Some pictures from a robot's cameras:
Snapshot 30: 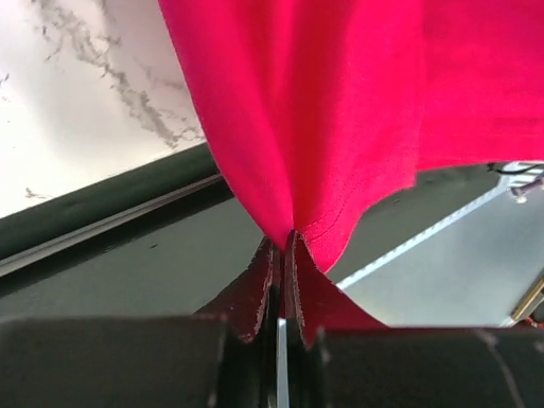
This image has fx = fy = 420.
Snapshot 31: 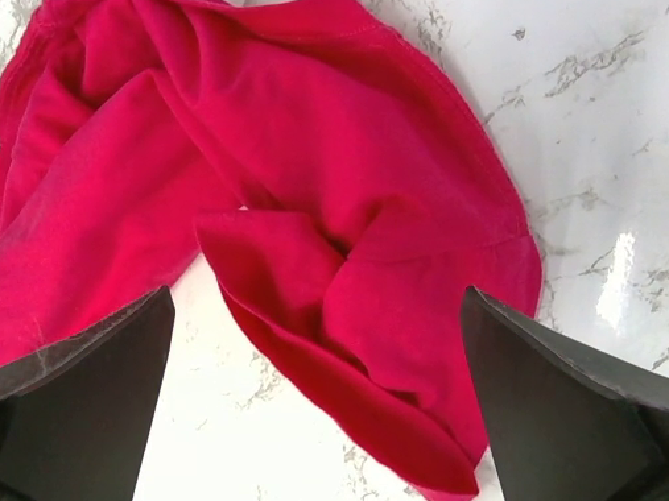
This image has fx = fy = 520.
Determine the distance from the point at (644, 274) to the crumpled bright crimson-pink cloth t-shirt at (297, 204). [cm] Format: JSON {"value_cm": 15.0}
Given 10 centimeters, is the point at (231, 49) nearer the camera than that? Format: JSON {"value": false}
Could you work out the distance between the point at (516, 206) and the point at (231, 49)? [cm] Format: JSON {"value_cm": 14.9}
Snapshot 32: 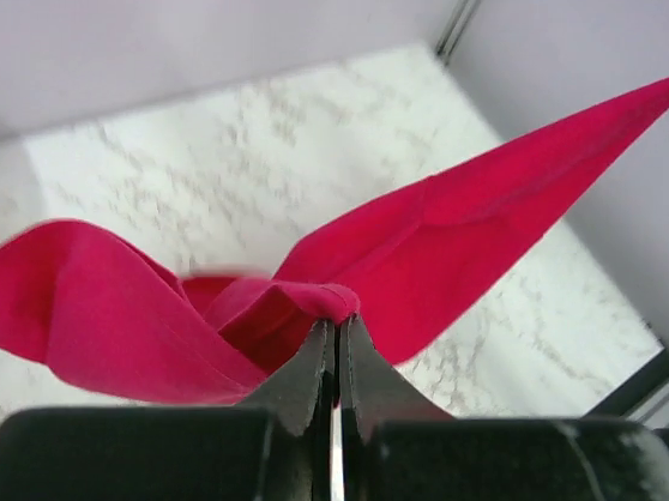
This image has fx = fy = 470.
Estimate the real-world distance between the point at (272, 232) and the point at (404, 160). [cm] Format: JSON {"value_cm": 26.7}
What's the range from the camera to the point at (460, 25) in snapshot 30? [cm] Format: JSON {"value_cm": 16.2}
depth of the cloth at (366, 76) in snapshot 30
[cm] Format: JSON {"value_cm": 15.3}
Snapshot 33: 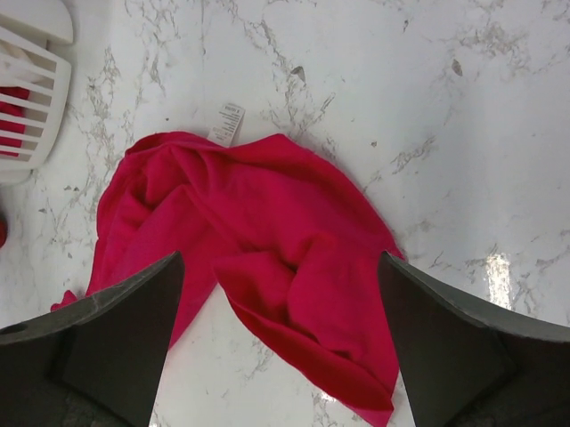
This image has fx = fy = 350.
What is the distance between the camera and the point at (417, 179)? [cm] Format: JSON {"value_cm": 26.9}
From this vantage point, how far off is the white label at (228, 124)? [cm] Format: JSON {"value_cm": 35.1}
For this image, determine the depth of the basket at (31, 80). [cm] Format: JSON {"value_cm": 42.3}
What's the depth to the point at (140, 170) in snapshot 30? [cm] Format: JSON {"value_cm": 17.0}
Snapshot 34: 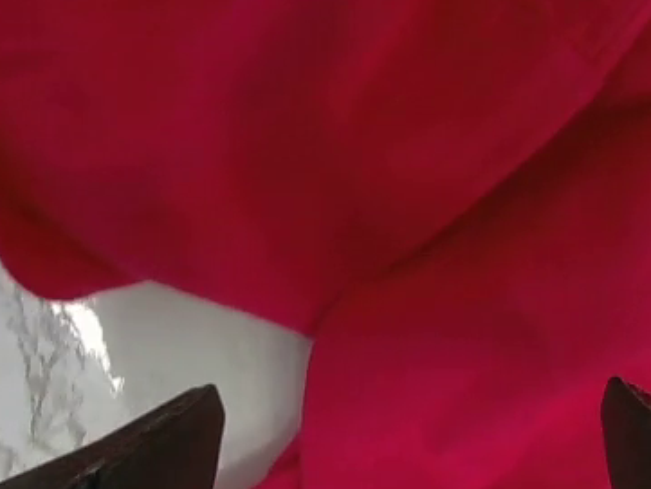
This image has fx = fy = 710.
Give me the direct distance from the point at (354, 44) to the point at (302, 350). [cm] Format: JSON {"value_cm": 8.2}
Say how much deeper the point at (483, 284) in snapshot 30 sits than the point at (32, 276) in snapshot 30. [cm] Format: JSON {"value_cm": 34.8}
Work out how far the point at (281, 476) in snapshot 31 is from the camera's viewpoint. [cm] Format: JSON {"value_cm": 30.3}
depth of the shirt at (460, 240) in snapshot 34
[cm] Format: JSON {"value_cm": 18.1}
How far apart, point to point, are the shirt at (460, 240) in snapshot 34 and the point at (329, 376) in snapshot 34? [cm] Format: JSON {"value_cm": 4.9}
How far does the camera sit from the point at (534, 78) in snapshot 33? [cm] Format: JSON {"value_cm": 23.6}
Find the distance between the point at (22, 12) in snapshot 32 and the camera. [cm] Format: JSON {"value_cm": 52.2}
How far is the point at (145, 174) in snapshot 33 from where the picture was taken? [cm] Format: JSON {"value_cm": 34.3}
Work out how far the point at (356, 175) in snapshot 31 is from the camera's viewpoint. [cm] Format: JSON {"value_cm": 21.4}
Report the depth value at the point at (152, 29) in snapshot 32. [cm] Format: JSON {"value_cm": 61.8}
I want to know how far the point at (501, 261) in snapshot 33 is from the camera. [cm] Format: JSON {"value_cm": 24.2}
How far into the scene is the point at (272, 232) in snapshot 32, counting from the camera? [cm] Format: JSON {"value_cm": 66.7}
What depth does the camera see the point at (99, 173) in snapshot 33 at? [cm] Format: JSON {"value_cm": 44.2}
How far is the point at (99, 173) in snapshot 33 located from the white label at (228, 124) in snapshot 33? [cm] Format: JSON {"value_cm": 20.5}
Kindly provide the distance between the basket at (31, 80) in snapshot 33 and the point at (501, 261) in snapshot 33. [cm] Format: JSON {"value_cm": 53.5}
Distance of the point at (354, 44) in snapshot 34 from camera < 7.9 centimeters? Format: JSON {"value": false}
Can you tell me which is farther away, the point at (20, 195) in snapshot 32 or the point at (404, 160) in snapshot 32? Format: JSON {"value": "point at (404, 160) in snapshot 32"}
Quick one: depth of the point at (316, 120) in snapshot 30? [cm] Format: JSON {"value_cm": 14.7}
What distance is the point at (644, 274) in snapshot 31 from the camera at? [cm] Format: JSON {"value_cm": 21.4}
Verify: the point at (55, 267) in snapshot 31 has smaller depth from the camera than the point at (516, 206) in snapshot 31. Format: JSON {"value": false}
